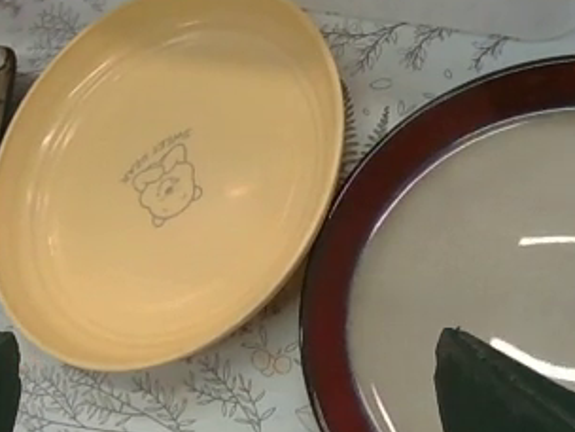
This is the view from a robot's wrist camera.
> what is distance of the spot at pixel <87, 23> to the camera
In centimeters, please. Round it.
It's about 44cm away.
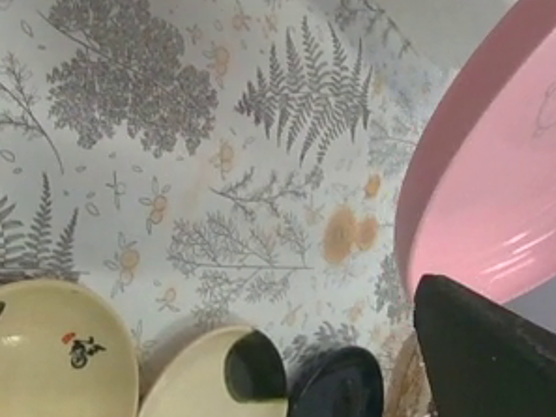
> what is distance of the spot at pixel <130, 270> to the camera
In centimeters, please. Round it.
It's about 41cm away.
